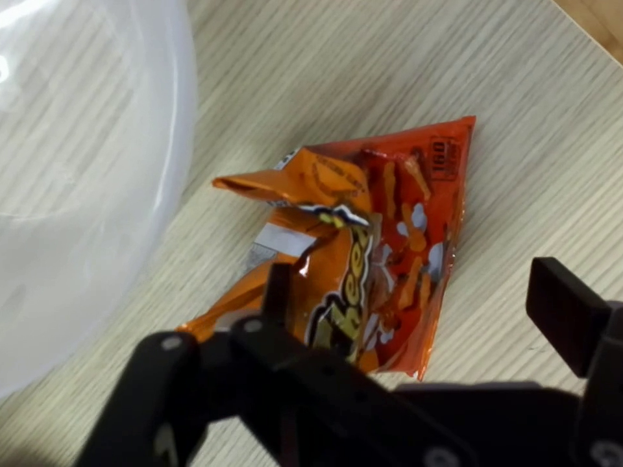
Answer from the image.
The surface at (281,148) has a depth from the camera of 8.3 in.
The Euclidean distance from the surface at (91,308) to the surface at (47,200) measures 3.7 in.
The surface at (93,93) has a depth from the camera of 8.2 in.
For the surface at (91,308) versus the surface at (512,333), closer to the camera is the surface at (91,308).
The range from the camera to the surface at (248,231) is 8.6 in.
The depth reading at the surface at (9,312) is 7.5 in.
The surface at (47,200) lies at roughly 8.6 in from the camera.
